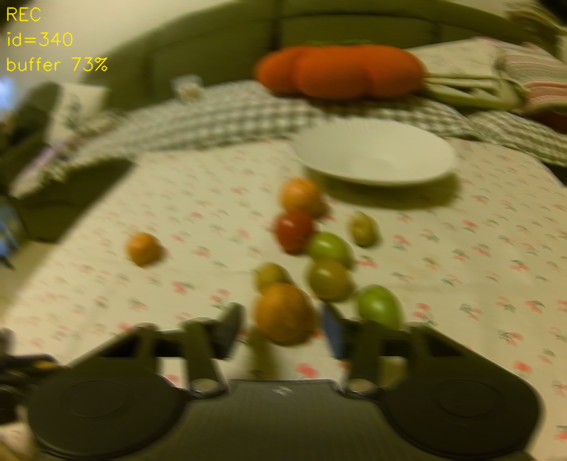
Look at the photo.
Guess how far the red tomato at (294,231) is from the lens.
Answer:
0.217 m
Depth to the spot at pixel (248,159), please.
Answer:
0.406 m
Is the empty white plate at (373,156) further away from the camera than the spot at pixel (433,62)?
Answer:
nope
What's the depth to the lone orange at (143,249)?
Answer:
0.238 m
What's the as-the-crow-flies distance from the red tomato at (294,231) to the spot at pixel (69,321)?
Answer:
0.243 m
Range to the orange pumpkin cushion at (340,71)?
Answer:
0.367 m
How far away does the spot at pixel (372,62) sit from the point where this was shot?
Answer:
0.364 m
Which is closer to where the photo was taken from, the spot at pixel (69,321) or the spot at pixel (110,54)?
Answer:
the spot at pixel (69,321)
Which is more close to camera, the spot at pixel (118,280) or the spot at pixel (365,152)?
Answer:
the spot at pixel (118,280)
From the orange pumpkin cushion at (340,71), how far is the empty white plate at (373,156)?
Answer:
0.167 m
